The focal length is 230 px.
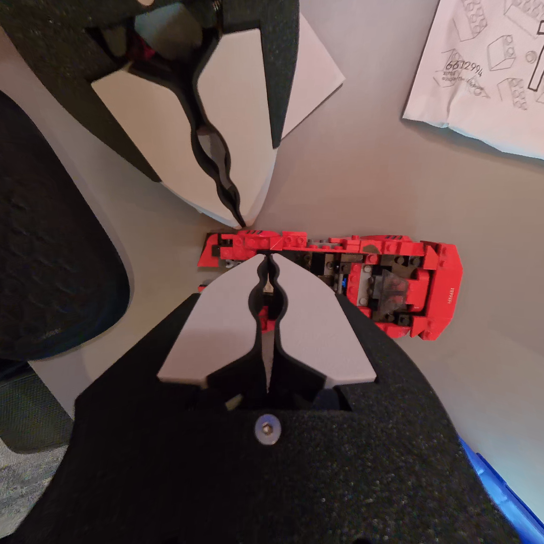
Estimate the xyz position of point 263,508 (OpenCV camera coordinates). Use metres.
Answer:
(-0.001, 0.041, 0.040)

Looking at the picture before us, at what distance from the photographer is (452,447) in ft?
0.165

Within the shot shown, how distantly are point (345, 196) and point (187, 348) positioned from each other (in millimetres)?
143

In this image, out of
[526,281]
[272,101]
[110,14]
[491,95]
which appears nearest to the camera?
[110,14]

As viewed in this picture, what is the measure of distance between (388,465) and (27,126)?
0.242 m

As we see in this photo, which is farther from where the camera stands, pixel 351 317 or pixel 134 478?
pixel 351 317

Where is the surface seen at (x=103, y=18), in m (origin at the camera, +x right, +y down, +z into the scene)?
(-0.049, -0.075, 0.067)

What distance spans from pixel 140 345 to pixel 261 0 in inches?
4.60

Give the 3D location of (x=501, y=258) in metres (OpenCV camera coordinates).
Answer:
(0.174, -0.010, 0.173)

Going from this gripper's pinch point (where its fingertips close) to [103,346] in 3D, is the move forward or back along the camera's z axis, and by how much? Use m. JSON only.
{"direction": "forward", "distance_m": 0.044}

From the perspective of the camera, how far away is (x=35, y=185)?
0.144 metres

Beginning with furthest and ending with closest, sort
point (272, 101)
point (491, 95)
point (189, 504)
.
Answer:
point (491, 95), point (272, 101), point (189, 504)

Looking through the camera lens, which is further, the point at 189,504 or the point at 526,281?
the point at 526,281

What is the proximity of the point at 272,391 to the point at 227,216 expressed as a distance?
15.2 cm

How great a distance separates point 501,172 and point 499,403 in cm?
19.6

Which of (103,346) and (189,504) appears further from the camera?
(103,346)

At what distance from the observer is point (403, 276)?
0.149 meters

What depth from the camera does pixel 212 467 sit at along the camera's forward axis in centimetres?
4.4

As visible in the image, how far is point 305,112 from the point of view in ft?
0.489

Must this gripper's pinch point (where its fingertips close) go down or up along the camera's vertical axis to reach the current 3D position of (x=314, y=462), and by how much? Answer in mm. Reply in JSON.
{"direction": "down", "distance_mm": 47}

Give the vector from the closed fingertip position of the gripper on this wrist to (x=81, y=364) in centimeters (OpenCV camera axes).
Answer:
(-15.8, 8.7, 4.7)

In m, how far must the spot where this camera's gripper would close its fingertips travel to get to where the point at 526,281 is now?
0.202

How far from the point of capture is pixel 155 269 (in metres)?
0.173

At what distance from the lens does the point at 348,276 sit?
15.9 cm

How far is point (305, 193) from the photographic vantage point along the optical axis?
161mm

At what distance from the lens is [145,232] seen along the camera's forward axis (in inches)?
6.57

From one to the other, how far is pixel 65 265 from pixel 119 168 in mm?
75
